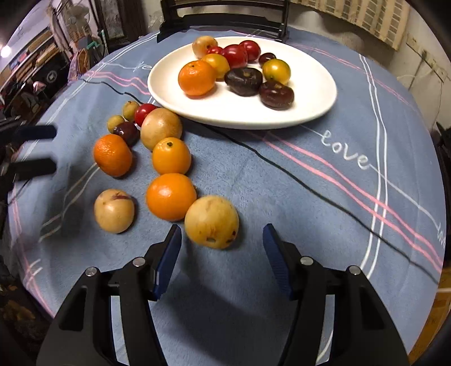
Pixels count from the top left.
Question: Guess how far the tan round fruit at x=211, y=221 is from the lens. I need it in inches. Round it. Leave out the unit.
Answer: 4

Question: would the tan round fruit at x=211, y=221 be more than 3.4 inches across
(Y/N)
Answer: N

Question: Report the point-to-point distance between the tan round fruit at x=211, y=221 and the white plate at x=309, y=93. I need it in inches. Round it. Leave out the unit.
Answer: 8

